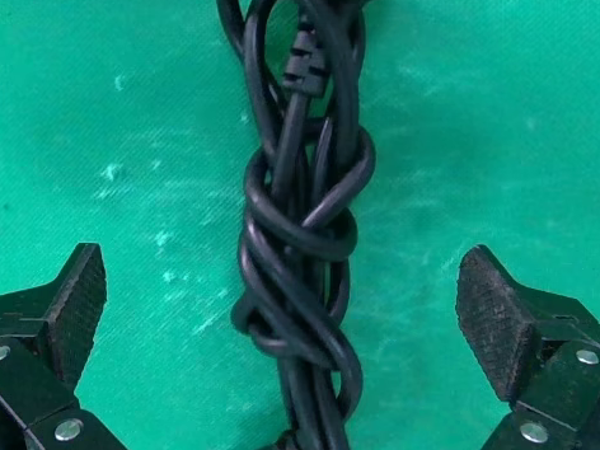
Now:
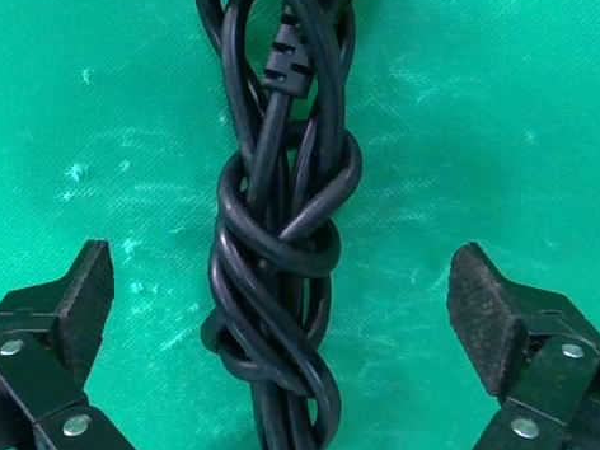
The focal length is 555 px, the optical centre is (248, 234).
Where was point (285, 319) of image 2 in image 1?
[310, 300]
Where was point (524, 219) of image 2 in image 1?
[527, 201]
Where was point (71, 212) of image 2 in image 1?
[107, 209]
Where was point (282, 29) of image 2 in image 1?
[299, 36]
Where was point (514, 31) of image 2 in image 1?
[512, 27]
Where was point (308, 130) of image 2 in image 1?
[325, 126]
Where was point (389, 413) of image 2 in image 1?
[406, 386]
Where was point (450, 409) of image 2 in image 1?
[463, 381]
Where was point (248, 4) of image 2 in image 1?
[266, 12]
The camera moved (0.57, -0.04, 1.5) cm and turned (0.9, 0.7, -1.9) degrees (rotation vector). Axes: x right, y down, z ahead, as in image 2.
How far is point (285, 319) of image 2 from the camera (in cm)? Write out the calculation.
Same point in image 1: (310, 300)
Lens distortion: small
Corrected for the turn = (310, 300) rotated by (-0.9, -0.7, 1.9) degrees = (301, 311)
Parallax in x = 301 - 285 = 16 px
Pixels from centre = 301 - 248 = 53 px
Depth = (focal length × move right - pixels from centre × move ahead) / parallax = (555 × 0.57 - 53 × 1.5) / 16 = (316.35 - 79.5) / 16 = 236.85 / 16 = 14.8 cm
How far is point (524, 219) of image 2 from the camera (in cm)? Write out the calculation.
Same point in image 1: (527, 201)
Lens distortion: small
Corrected for the turn = (527, 201) rotated by (-0.9, -0.7, 1.9) degrees = (519, 219)
Parallax in x = 519 - 524 = -5 px, too small to triangulate
Estimated depth ≈ 17.7 cm
